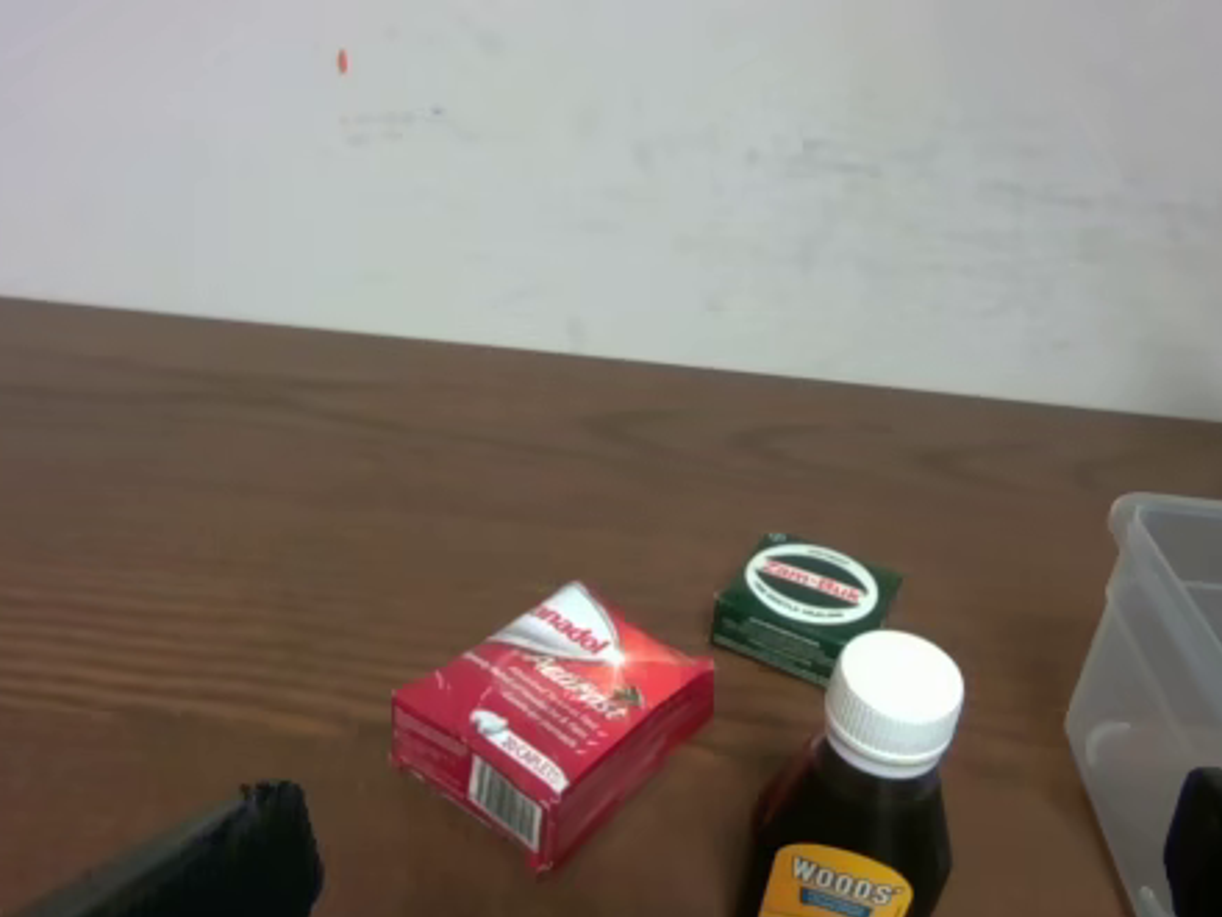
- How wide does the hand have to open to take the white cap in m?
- 0.029 m
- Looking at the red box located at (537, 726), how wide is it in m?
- 0.082 m
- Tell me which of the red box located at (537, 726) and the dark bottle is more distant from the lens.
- The red box
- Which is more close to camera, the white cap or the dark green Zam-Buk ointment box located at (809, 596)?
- The white cap
